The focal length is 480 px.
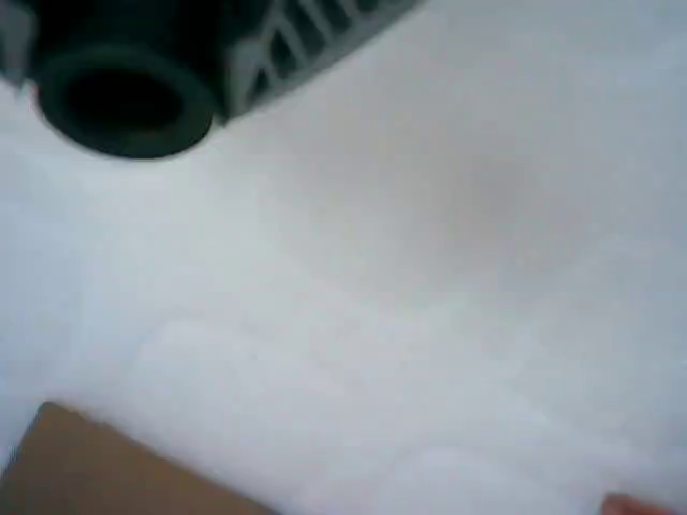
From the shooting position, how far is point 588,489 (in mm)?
195

